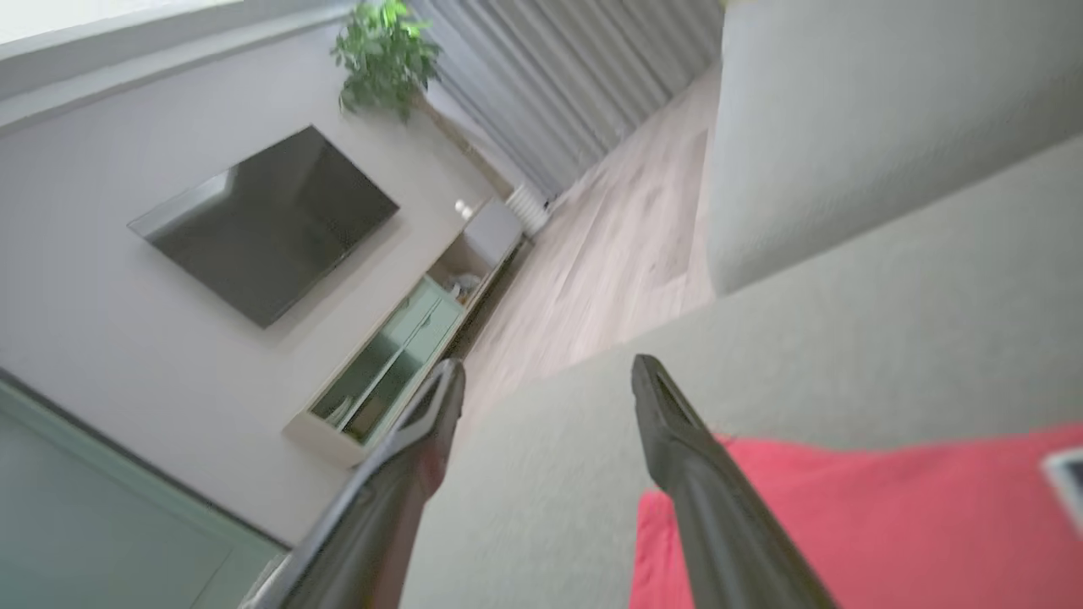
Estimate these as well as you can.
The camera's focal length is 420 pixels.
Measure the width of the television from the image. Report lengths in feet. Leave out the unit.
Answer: 2.4
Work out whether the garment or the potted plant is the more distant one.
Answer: potted plant
